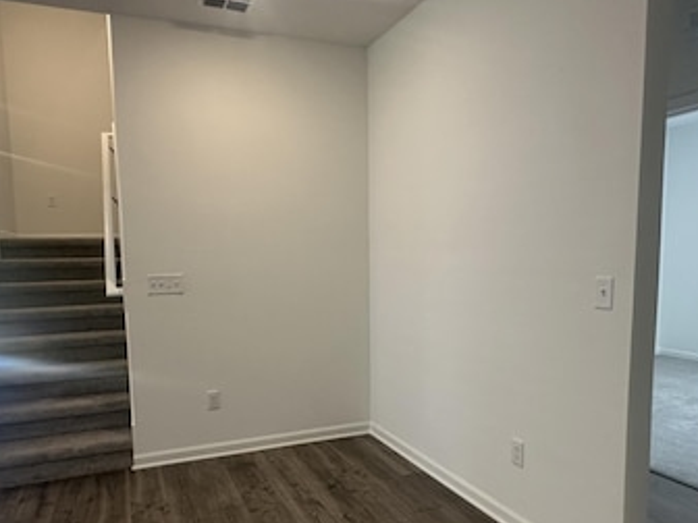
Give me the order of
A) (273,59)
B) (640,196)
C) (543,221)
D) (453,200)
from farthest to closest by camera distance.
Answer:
1. (273,59)
2. (453,200)
3. (543,221)
4. (640,196)

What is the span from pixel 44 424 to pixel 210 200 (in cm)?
178

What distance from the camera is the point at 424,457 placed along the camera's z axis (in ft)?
10.6

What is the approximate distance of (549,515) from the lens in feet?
7.51

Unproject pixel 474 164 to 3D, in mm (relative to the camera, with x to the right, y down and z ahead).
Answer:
(624, -468, 2787)

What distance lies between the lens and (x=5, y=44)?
508 centimetres

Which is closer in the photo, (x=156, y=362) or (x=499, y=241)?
(x=499, y=241)

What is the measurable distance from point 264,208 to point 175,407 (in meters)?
1.41

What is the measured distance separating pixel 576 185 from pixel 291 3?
6.19ft

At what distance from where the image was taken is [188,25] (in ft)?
11.0

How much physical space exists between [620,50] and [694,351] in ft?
19.0

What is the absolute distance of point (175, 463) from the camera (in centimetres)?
329

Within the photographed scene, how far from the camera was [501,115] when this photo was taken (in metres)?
2.60

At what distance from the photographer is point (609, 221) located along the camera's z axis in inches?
80.1

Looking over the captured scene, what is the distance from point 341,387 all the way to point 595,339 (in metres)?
2.08

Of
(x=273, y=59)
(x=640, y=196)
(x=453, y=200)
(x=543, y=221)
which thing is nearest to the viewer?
(x=640, y=196)

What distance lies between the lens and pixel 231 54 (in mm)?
3455

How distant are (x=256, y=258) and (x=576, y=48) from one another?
2148mm

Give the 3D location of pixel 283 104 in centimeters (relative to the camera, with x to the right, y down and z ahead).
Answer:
(-43, -99, 358)

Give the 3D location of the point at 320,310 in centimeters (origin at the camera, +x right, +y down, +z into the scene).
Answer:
(-20, 36, 373)

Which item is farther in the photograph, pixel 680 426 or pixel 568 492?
pixel 680 426

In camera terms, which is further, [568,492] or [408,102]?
[408,102]

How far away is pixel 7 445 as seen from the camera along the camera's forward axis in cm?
313
